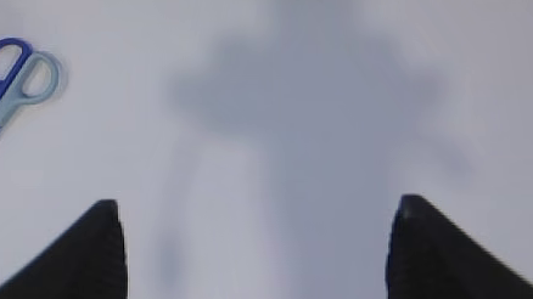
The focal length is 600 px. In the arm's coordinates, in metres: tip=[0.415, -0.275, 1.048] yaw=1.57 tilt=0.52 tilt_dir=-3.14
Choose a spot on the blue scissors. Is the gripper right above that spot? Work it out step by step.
Blue scissors: pixel (6, 96)
Where the gripper would land: (247, 167)
Offset right in the image ≈ -0.153 m
Offset up in the image ≈ 0.047 m
Image right, in the arm's axes = (cos(yaw), sin(yaw)) = (cos(1.57), sin(1.57)) = (0.001, 1.000)
Image up, in the arm's axes = (-sin(yaw), cos(yaw)) = (-1.000, 0.001)
Move = offset right * image right + offset up * image up = -0.153 * (0.001, 1.000) + 0.047 * (-1.000, 0.001) = (-0.047, -0.153) m
New position = tip + move = (0.415, -0.275) + (-0.047, -0.153) = (0.368, -0.428) m
Distance to move = sqrt((-0.047)^2 + (-0.153)^2) = 0.160 m
Lined up (within 0.02 m)? 0.160 >= 0.02, so no
